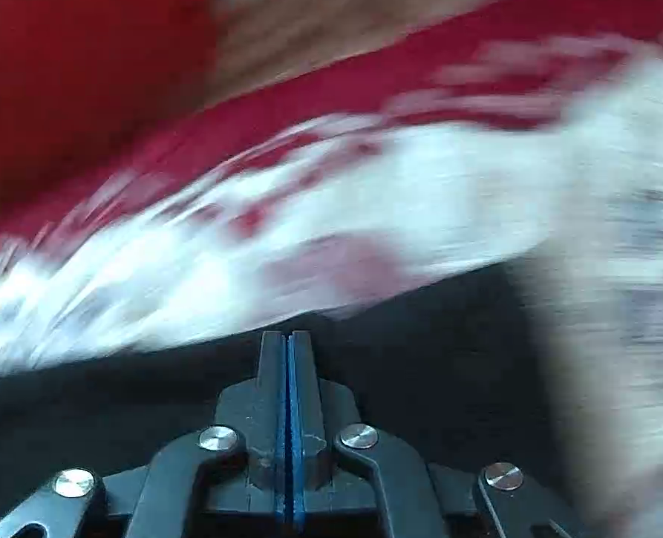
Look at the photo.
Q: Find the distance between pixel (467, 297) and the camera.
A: 12.4cm.
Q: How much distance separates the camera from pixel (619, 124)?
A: 13.2cm.
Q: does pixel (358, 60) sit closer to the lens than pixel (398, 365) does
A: No.
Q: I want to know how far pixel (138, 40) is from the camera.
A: 33.4cm.
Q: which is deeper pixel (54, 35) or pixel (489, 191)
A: Pixel (54, 35).
